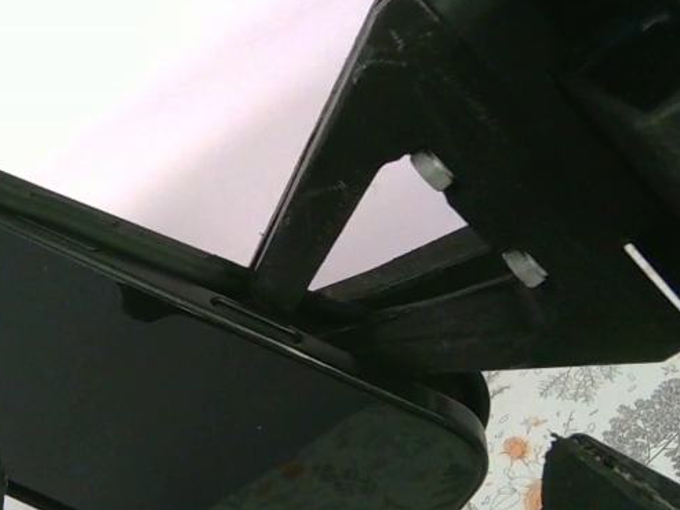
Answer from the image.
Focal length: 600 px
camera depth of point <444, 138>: 84 millimetres
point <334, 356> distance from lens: 115 millimetres
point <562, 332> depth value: 100 millimetres
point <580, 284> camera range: 93 millimetres
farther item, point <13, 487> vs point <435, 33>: point <13, 487>
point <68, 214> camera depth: 106 millimetres
